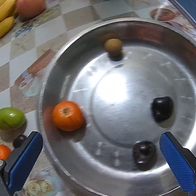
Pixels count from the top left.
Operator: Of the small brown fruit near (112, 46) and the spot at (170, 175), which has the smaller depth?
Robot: the spot at (170, 175)
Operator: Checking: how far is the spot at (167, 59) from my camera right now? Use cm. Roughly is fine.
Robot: 18 centimeters
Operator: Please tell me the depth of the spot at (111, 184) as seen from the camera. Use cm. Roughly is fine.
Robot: 13 centimeters
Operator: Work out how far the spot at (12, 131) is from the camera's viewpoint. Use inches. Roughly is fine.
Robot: 8 inches
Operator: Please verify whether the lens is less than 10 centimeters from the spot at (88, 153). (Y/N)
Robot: N
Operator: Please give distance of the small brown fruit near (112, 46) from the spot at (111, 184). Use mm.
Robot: 170 millimeters
